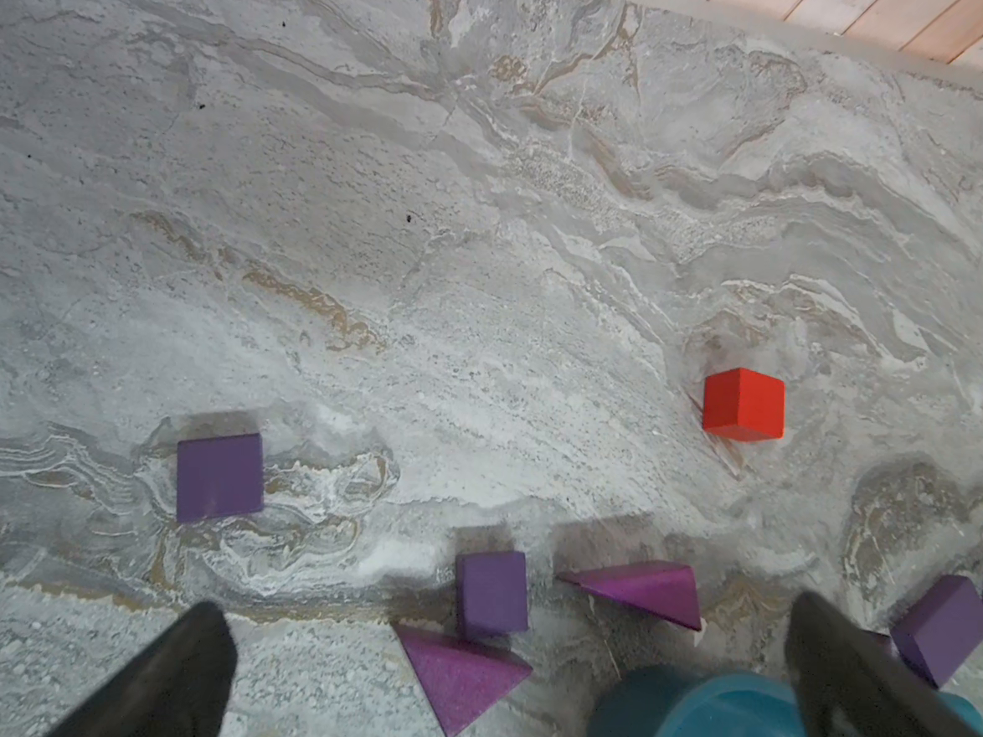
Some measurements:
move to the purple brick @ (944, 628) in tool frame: right 243 mm; down 206 mm; forward 141 mm
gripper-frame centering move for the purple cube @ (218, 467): left 114 mm; down 67 mm
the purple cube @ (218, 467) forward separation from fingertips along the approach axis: 109 mm
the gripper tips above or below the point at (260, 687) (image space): above
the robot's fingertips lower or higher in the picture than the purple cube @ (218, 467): lower
